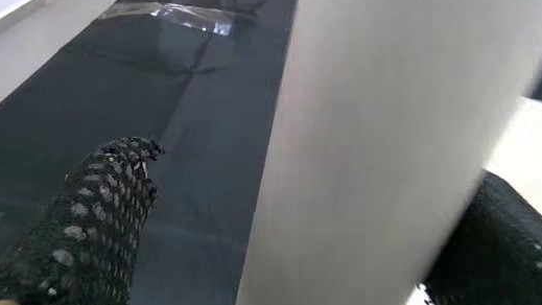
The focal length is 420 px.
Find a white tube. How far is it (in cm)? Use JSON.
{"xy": [432, 10], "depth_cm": 5.1}
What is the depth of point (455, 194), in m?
0.06
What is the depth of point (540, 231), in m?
0.06
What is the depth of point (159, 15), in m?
0.51
